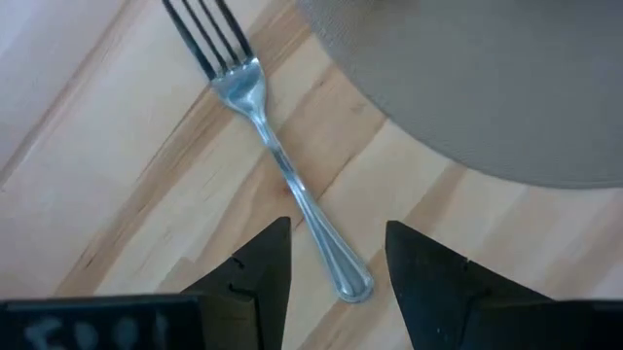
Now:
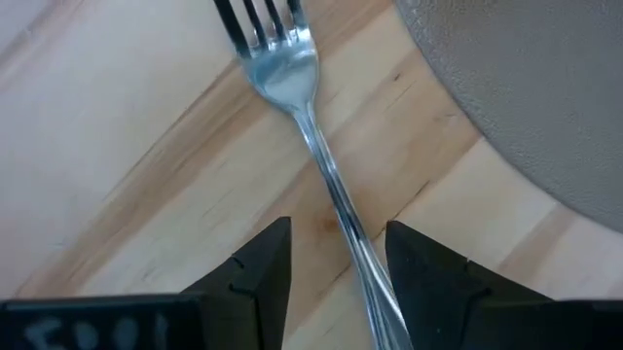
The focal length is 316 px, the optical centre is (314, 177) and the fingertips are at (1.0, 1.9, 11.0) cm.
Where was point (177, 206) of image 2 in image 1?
[180, 187]
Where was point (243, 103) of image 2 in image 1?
[217, 113]
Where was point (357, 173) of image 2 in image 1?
[301, 153]
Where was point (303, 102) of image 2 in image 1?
[257, 109]
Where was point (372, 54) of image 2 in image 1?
[302, 70]
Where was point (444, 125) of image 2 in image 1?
[359, 112]
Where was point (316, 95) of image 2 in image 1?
[266, 103]
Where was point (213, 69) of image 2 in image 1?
[194, 93]
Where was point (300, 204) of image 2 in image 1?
[262, 179]
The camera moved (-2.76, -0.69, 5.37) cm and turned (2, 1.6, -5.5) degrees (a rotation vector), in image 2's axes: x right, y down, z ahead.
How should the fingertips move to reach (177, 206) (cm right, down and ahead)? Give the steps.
Match in image 1: (180, 187)
Lens distortion: small
Without the rotation = (180, 187) rotated by (-2, -1.6, 5.5) degrees = (168, 185)
Parallax in y = 185 − 206 = -21 px
Pixels from centre = 185 − 177 = 8 px
Depth = (focal length × move down − pixels from centre × move ahead) / parallax = (316 × (-0.69) − 8 × 5.37) / (-21) = (-218.04 − 42.96) / (-21) = -261 / (-21) = 12.4 cm
Right of the camera = (x − centre x) × depth / focal length = (177 − 314) × 12.4 / 316 = -5.4 cm
Down from the camera = (y − centre y) × depth / focal length = (206 − 177) × 12.4 / 316 = 1.1 cm
Offset = (right, down, depth) − fingertips = (-5.4, 1.1, 12.4) − (1.0, 1.9, 11.0) = (-6.4, -0.8, 1.4) cm
Would closing now pinch that exact spot? no
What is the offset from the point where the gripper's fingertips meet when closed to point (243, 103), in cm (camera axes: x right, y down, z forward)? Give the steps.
Match in image 1: (217, 113)
Lens distortion: small
Without the rotation = (217, 113) rotated by (-2, -1.6, 5.5) degrees = (214, 114)
Parallax in x = 214 − 243 = -29 px
Pixels from centre = 214 − 314 = -100 px
Depth = (focal length × move right − pixels from centre × move ahead) / parallax = (316 × (-2.76) − (-100) × 5.37) / (-29) = (-872.16 − (-537)) / (-29) = -335.16 / (-29) = 11.6 cm
Right of the camera = (x − centre x) × depth / focal length = (243 − 314) × 11.6 / 316 = -2.6 cm
Down from the camera = (y − centre y) × depth / focal length = (103 − 177) × 11.6 / 316 = -2.7 cm
Offset = (right, down, depth) − fingertips = (-2.6, -2.7, 11.6) − (1.0, 1.9, 11.0) = (-3.6, -4.6, 0.6) cm
Would closing now pinch that exact spot? no
